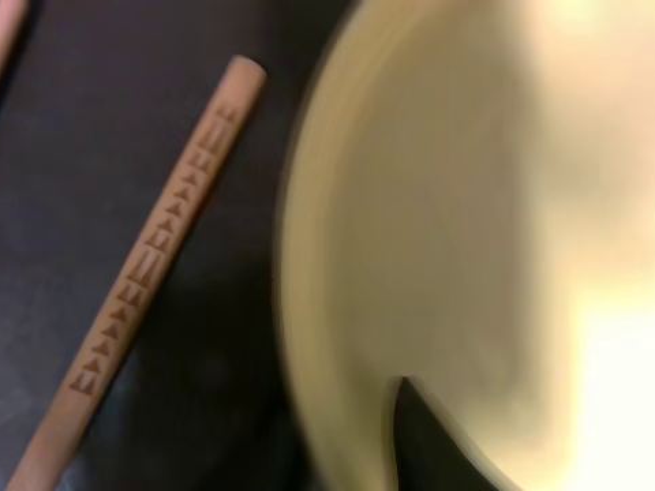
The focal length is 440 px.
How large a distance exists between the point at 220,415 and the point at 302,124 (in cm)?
6.4

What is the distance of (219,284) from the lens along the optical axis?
3.65 inches

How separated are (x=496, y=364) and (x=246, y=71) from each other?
0.090m

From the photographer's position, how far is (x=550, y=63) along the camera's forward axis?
4.41 inches

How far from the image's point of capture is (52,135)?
86 millimetres

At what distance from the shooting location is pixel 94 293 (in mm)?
87

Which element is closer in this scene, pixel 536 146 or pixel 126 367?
pixel 126 367

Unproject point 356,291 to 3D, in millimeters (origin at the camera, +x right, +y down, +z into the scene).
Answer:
(7, 11, 104)

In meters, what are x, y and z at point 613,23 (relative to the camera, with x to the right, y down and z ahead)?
(0.077, -0.059, 0.115)

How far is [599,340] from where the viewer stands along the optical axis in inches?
4.55

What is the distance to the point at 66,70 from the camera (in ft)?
0.284

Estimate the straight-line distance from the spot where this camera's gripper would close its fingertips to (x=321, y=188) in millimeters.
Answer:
48

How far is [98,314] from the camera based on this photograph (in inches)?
3.41

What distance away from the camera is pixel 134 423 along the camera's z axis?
0.089 m

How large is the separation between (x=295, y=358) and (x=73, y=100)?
0.069m

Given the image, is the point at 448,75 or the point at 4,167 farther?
the point at 448,75

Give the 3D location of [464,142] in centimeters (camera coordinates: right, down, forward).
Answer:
(3.4, -2.6, 10.9)

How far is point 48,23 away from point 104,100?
17 mm

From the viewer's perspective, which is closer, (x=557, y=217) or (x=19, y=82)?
(x=19, y=82)

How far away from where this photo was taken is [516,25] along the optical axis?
0.110 meters

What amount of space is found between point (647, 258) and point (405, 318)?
71 mm

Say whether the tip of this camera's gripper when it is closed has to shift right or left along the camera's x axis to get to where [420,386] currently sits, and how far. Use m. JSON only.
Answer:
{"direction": "right", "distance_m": 0.020}

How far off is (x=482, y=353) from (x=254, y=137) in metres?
0.075

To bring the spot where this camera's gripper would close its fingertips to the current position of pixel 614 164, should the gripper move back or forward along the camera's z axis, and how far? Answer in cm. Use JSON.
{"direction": "forward", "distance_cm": 2.0}

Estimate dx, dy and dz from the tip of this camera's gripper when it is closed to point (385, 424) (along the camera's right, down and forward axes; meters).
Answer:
(0.011, 0.008, 0.007)
